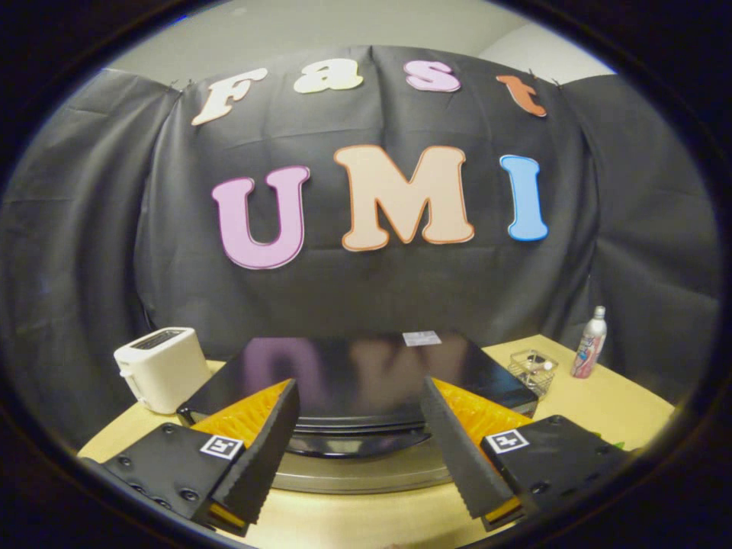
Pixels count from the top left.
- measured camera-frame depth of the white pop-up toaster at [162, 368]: 30.9 centimetres
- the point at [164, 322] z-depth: 66.0 centimetres
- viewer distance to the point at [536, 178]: 62.9 centimetres
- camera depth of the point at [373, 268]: 65.1 centimetres
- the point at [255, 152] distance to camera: 60.6 centimetres
